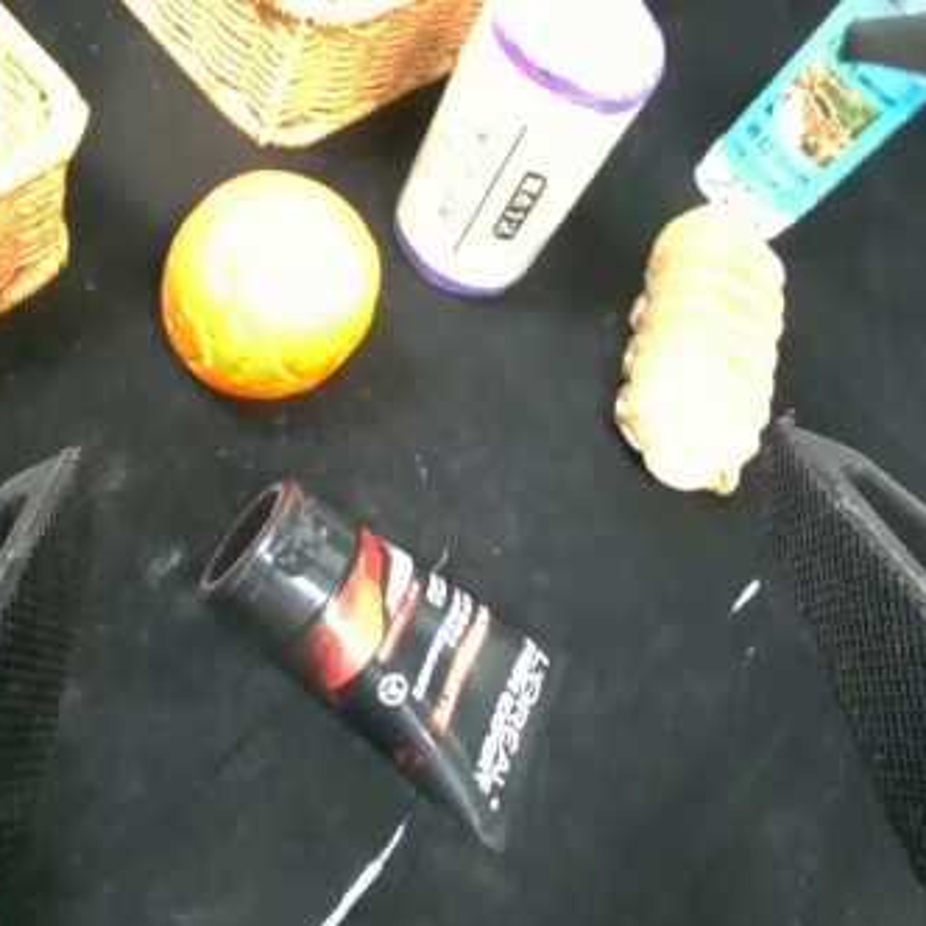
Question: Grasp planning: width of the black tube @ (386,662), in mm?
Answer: 56 mm

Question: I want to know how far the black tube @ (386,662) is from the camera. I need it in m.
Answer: 0.273 m

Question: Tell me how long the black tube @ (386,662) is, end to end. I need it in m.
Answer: 0.127 m

